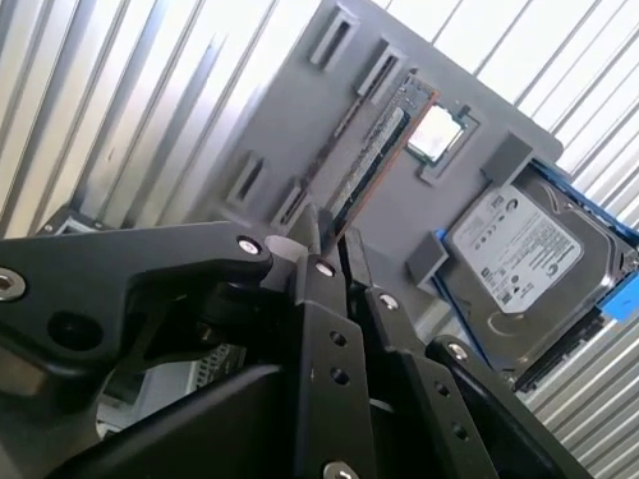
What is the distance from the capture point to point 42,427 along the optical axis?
63 mm

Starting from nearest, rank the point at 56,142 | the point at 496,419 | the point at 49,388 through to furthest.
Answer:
the point at 49,388
the point at 496,419
the point at 56,142

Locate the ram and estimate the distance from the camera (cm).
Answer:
(375, 151), 14.1 cm

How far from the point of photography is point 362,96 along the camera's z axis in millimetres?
338

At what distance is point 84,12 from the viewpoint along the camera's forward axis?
311 mm

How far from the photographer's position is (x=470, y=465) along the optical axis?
0.245ft

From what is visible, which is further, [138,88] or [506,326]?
[138,88]

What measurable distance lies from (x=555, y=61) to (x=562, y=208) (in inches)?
4.66

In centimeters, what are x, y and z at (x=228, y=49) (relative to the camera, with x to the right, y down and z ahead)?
(-5.9, -12.4, 32.9)

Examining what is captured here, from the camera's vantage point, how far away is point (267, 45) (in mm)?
329

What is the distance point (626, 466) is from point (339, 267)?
0.623 metres

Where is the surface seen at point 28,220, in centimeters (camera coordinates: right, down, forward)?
(-21.8, -1.4, 37.2)

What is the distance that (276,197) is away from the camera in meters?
0.372

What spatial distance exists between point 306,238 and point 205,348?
4.6 cm

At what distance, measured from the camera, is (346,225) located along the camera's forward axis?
14.5cm

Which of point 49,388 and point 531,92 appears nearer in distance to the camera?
point 49,388

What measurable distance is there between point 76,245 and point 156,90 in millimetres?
284

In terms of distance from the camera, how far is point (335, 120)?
350 mm
